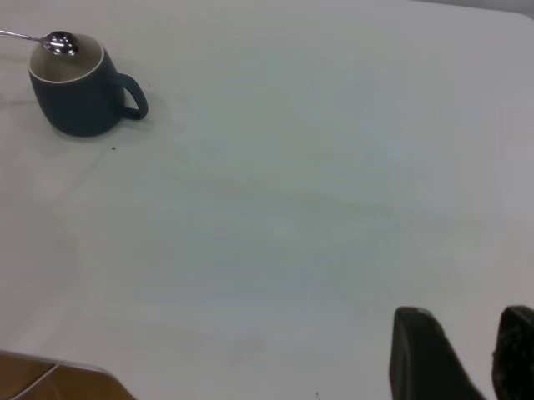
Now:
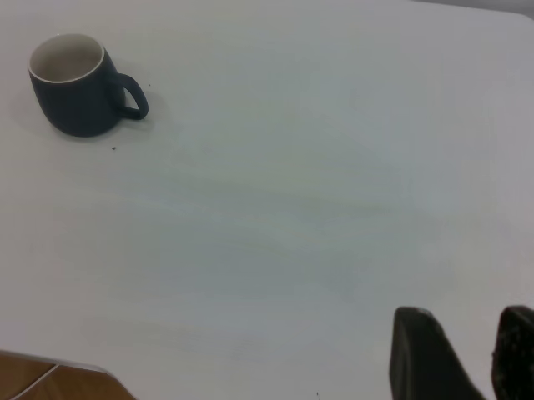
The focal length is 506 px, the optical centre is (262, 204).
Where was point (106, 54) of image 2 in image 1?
[106, 54]
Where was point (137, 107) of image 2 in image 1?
[137, 107]
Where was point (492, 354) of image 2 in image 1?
[493, 354]
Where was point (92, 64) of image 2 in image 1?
[91, 64]
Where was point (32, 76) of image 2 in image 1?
[31, 76]
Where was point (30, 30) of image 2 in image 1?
[30, 30]
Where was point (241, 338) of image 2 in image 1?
[241, 338]
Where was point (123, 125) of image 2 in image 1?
[123, 125]
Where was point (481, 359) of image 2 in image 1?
[481, 359]
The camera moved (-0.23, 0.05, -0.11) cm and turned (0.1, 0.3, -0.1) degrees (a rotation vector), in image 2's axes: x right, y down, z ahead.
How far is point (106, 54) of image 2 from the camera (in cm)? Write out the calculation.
Match in image 1: (106, 54)
Lens distortion: small
Corrected for the turn = (106, 54) rotated by (-0.1, -0.3, 0.1) degrees = (103, 54)
Disparity in x = 103 - 106 = -3 px, too small to triangulate
Estimated depth ≈ 52.5 cm
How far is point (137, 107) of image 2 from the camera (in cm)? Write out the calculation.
Match in image 1: (137, 107)
Lens distortion: small
Corrected for the turn = (137, 107) rotated by (-0.1, -0.3, 0.1) degrees = (134, 108)
Disparity in x = 134 - 137 = -3 px, too small to triangulate
Estimated depth ≈ 59.2 cm
